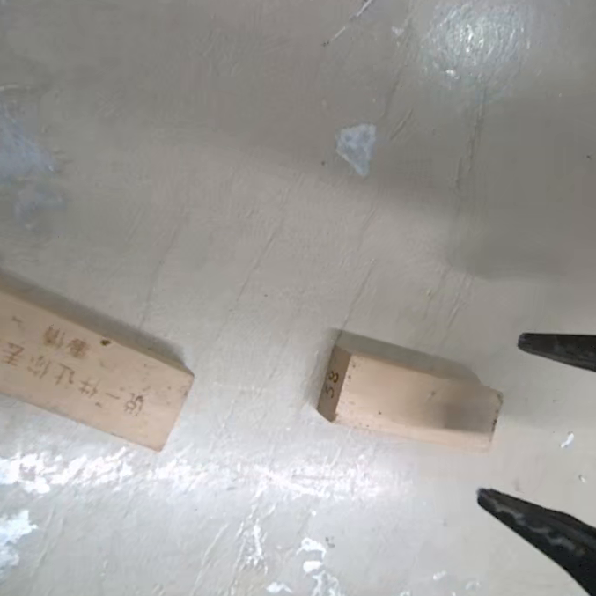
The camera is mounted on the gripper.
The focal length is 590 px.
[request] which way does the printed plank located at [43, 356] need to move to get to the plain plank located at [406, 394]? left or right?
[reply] right
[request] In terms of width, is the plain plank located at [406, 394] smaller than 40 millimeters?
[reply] yes
